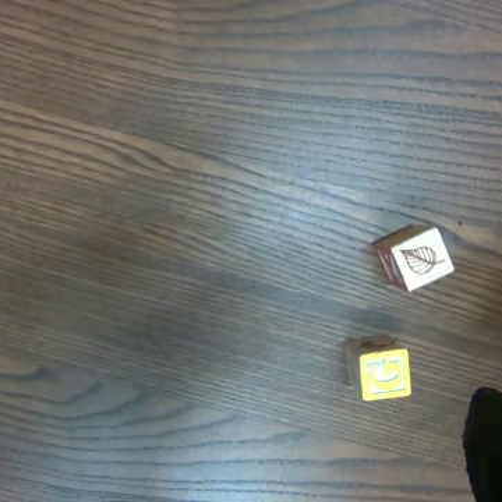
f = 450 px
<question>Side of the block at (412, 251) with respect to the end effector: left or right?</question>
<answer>Right.</answer>
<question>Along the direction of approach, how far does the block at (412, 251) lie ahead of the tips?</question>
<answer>169 millimetres.</answer>
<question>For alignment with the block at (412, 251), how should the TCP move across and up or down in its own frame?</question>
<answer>Right by 111 millimetres / down by 45 millimetres.</answer>
